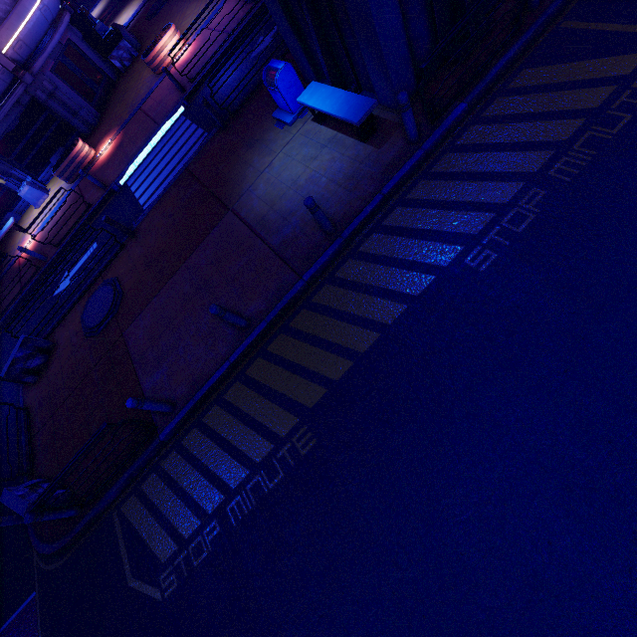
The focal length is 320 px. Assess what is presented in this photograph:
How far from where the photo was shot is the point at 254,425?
6.57m

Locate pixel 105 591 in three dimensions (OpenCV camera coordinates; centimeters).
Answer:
(-462, 591, 689)

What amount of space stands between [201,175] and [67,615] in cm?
1216

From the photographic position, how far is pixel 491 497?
4.38 meters

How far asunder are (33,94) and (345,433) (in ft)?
75.4

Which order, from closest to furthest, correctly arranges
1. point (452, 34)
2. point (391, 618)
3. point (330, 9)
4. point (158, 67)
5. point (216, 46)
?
point (391, 618) < point (452, 34) < point (330, 9) < point (216, 46) < point (158, 67)

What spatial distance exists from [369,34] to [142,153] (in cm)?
1168

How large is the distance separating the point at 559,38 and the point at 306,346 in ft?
26.2

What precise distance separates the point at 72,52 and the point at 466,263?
24.6 m

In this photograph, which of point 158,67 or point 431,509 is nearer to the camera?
point 431,509

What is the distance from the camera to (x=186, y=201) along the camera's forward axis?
10617 mm

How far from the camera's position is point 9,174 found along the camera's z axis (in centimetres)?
1772

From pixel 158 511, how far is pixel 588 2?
1374cm

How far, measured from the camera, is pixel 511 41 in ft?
21.8

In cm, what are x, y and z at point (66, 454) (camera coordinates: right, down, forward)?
(-706, 380, 891)

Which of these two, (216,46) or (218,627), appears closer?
(218,627)

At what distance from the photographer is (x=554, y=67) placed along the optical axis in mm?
6180

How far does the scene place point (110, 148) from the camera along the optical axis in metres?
15.9

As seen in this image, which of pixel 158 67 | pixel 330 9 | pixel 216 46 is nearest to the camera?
pixel 330 9

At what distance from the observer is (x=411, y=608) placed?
172 inches

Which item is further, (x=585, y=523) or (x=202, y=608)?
(x=202, y=608)

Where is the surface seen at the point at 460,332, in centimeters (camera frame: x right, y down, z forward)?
(236, 24, 531)

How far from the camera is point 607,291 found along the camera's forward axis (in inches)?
180
